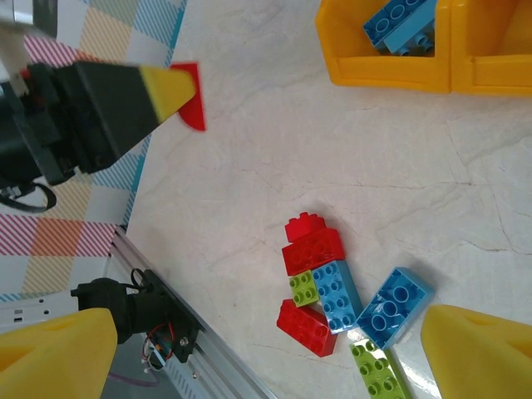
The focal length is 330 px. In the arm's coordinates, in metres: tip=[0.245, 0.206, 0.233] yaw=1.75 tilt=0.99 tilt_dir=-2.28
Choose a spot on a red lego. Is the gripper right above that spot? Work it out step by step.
Red lego: pixel (305, 324)
Going straight down, the gripper lands at: (468, 296)
Gap right in the picture ≈ -0.147 m
Gap up in the picture ≈ -0.029 m
Picture right, in the arm's axes = (cos(yaw), sin(yaw)) = (cos(1.75), sin(1.75)) = (-0.178, 0.984)
Picture up, in the arm's axes = (-sin(yaw), cos(yaw)) = (-0.984, -0.178)
Move = gap right × picture right + gap up × picture up = -0.147 × (-0.178, 0.984) + (-0.029) × (-0.984, -0.178) = (0.055, -0.139) m
Goal = tip + move = (0.245, 0.206) + (0.055, -0.139) = (0.300, 0.067) m
Length of the move = √(0.055² + (-0.139)²) = 0.149 m
Lined up (within 0.02 m)? 0.149 ≥ 0.02, so no
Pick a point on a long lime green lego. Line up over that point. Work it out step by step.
Long lime green lego: pixel (385, 382)
Going straight down, the gripper lands at: (468, 296)
Gap right in the picture ≈ -0.070 m
Gap up in the picture ≈ -0.071 m
Picture right, in the arm's axes = (cos(yaw), sin(yaw)) = (cos(1.75), sin(1.75)) = (-0.178, 0.984)
Picture up, in the arm's axes = (-sin(yaw), cos(yaw)) = (-0.984, -0.178)
Move = gap right × picture right + gap up × picture up = -0.070 × (-0.178, 0.984) + (-0.071) × (-0.984, -0.178) = (0.082, -0.056) m
Goal = tip + move = (0.245, 0.206) + (0.082, -0.056) = (0.327, 0.150) m
Length of the move = √(0.082² + (-0.056)²) = 0.099 m
Already lined up (within 0.02 m)? 0.099 ≥ 0.02, so no
